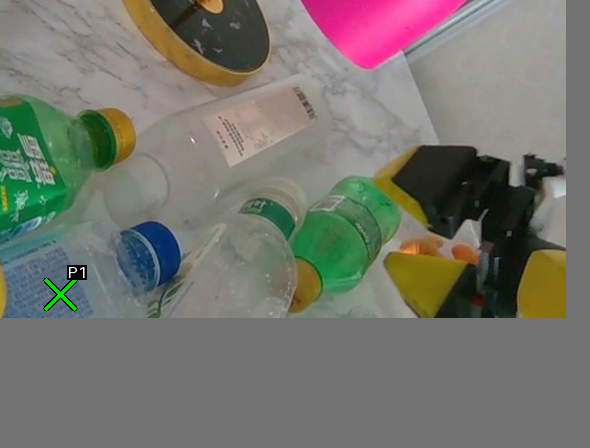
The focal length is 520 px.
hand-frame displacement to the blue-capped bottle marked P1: 0.07 m left, 0.08 m down, 0.06 m forward
